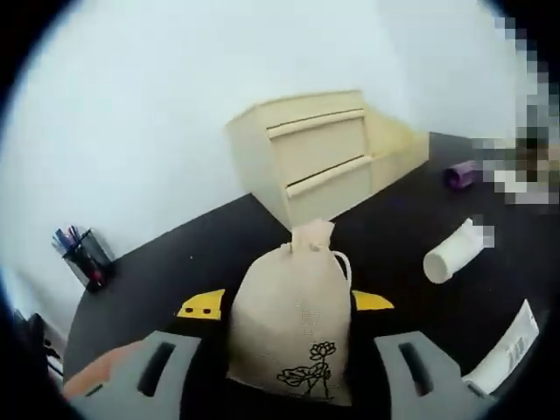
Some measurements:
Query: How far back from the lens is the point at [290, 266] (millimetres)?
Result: 94 millimetres
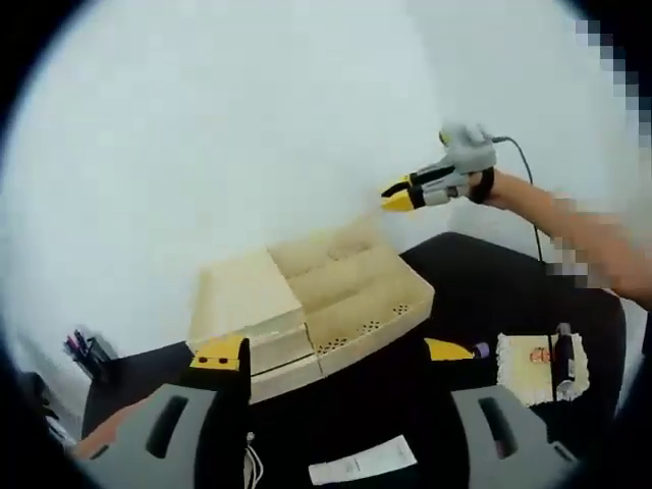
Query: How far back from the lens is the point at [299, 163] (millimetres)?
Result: 386 millimetres
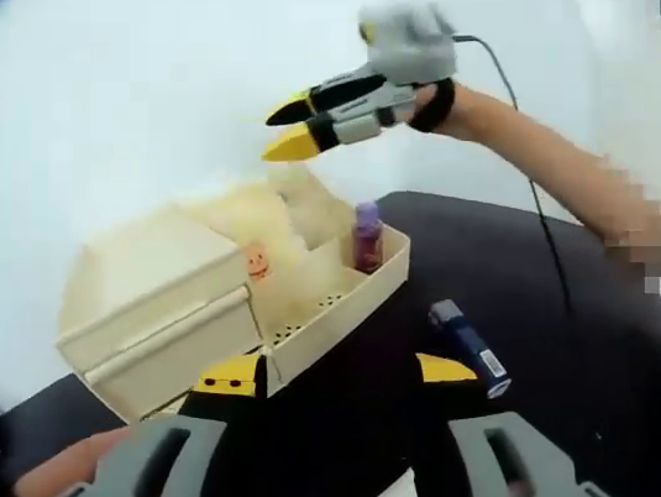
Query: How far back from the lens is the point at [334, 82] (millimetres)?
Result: 220 millimetres
